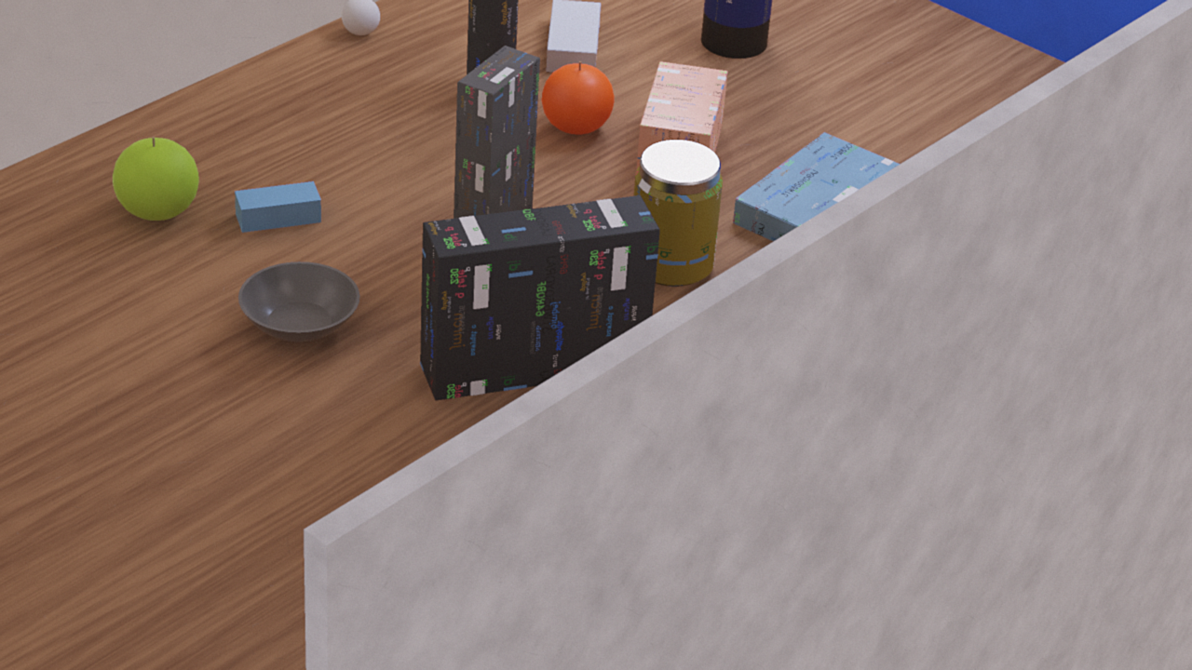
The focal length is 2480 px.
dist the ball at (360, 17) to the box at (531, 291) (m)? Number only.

0.65

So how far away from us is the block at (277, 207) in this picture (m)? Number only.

2.45

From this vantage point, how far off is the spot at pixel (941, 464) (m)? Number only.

2.11

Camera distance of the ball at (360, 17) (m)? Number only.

2.75

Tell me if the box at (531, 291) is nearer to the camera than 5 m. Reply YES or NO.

YES

